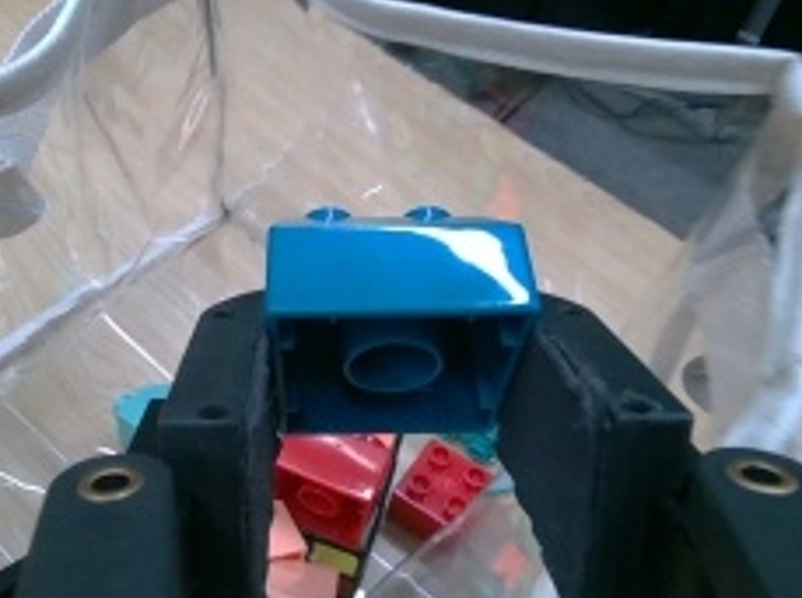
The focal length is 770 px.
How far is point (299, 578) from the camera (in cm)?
20.2
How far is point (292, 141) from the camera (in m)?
0.467
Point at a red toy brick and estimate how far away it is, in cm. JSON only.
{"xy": [446, 480], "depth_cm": 29.7}
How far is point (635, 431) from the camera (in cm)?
7.0
